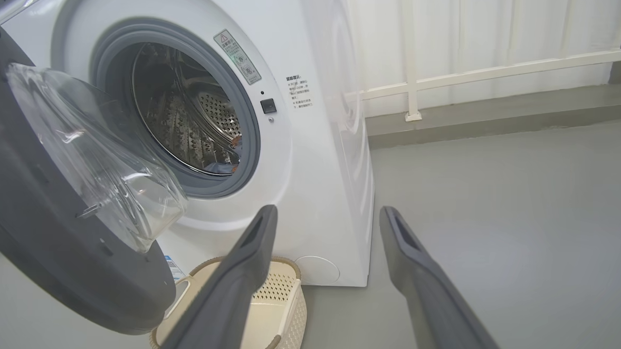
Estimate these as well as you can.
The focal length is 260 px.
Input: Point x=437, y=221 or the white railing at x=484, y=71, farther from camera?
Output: white railing at x=484, y=71
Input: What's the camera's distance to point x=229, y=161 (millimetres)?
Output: 728
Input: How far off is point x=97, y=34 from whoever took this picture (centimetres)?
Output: 39.2
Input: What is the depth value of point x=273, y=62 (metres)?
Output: 0.344
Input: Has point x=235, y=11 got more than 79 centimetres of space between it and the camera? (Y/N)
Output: N
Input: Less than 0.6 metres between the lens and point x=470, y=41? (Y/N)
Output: N
